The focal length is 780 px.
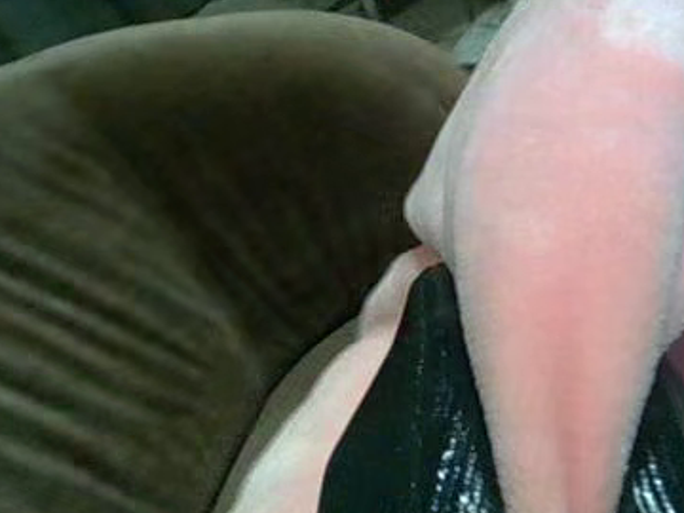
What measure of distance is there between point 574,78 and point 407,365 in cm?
3.3

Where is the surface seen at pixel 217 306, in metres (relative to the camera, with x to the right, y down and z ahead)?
(-0.108, 0.044, 0.714)

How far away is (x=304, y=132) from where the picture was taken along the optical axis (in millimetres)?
697

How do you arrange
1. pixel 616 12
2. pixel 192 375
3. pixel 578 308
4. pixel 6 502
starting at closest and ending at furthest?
1. pixel 578 308
2. pixel 616 12
3. pixel 6 502
4. pixel 192 375

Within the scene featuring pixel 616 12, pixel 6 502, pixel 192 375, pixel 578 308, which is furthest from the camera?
pixel 192 375

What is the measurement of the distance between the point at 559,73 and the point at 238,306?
0.664 meters

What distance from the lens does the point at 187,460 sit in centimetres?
66.7

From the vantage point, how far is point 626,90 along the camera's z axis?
7.2 cm

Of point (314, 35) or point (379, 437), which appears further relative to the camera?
point (314, 35)

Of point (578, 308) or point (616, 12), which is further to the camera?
point (616, 12)

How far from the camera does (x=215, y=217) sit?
706mm

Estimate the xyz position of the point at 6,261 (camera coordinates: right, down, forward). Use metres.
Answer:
(-0.249, 0.003, 0.623)

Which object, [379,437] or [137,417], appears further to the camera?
[137,417]

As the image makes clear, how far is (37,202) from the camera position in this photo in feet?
2.127

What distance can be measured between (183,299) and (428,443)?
0.648 metres

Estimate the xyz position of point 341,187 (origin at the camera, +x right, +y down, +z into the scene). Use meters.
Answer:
(0.000, -0.063, 0.719)

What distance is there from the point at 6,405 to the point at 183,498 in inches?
6.24

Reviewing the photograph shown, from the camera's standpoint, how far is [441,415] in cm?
6.4

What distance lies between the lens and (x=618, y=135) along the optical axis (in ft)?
0.223

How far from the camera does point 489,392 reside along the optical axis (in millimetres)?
64

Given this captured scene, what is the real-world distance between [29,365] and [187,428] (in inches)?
5.36

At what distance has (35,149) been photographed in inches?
26.05
